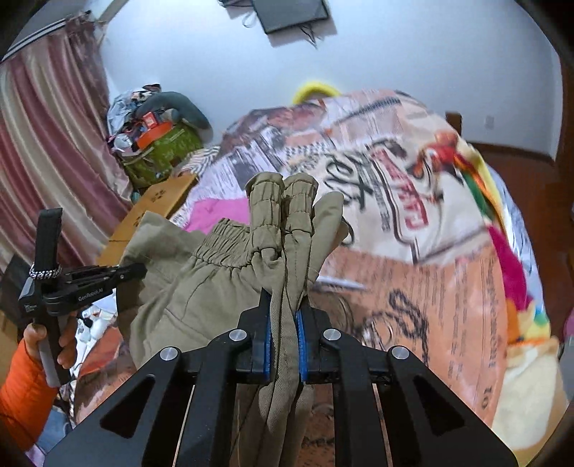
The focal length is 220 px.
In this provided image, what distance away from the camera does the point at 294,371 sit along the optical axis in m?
0.088

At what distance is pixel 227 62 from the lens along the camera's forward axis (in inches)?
44.47

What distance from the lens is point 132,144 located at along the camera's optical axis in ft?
4.288

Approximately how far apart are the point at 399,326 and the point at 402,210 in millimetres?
173

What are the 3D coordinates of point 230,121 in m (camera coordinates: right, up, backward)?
(-0.389, 0.897, -1.509)

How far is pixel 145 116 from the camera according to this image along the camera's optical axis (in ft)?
3.947

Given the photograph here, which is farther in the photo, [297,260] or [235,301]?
[235,301]

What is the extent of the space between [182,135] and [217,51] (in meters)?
0.705

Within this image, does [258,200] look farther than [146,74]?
No

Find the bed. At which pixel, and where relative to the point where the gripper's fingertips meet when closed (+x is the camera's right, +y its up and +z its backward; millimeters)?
[448,287], offset (215, -27, -90)

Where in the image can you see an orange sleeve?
(22, 388)

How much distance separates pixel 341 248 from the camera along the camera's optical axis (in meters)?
0.305

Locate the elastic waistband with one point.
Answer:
[283,201]

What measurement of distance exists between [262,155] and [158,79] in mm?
1548

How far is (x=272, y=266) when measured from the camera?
12.8 cm

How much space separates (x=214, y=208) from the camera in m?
0.546

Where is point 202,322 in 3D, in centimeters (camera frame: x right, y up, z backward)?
(-5.9, -6.3, -15.1)

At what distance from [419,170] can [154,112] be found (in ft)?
5.552

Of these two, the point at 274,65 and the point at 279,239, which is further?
the point at 274,65

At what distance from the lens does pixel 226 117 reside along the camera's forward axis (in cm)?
148.2
